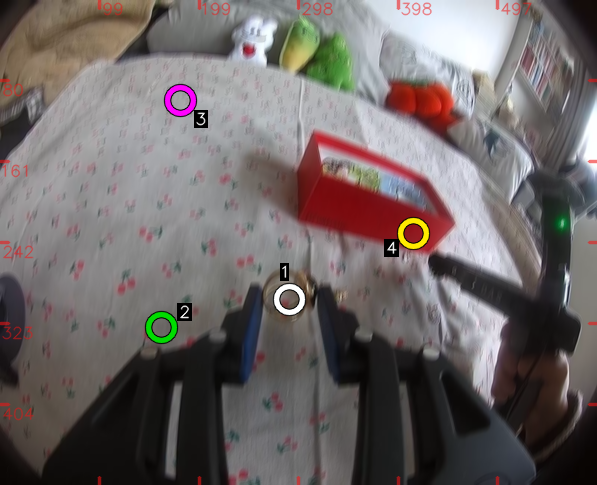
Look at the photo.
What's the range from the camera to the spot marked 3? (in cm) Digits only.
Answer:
29.4
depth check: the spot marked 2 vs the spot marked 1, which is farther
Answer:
spot marked 1
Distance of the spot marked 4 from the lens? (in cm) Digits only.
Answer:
22.4
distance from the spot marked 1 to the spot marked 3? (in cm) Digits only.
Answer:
34.4
